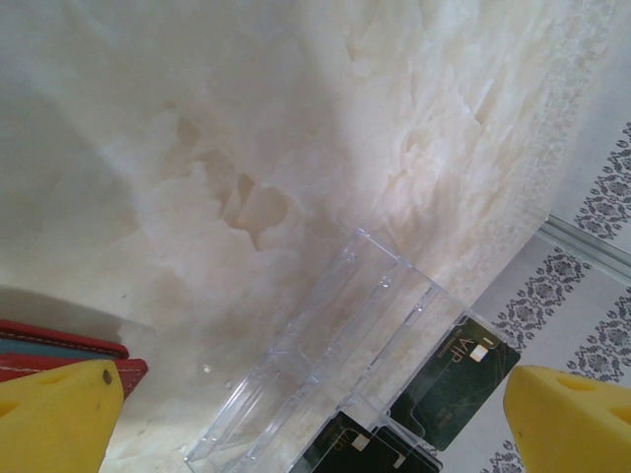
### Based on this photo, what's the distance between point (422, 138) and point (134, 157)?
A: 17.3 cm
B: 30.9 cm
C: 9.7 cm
A

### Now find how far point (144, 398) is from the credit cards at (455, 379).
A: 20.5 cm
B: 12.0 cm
A

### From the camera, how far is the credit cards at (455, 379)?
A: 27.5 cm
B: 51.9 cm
A

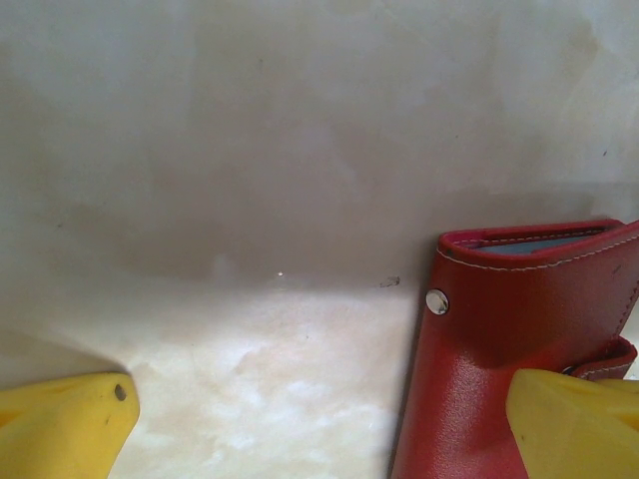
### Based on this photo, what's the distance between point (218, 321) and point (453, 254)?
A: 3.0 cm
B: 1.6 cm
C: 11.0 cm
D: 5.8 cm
D

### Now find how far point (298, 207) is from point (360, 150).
1.8 cm

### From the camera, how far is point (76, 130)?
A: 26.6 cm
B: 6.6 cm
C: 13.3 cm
B

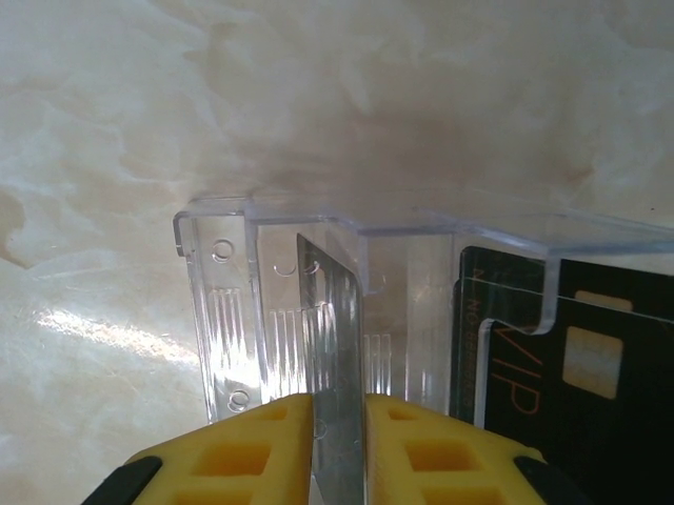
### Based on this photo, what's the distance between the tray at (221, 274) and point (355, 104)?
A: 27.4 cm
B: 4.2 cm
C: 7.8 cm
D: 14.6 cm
C

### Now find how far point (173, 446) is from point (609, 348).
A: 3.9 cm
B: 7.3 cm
B

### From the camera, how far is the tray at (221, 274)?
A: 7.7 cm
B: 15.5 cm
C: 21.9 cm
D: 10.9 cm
B

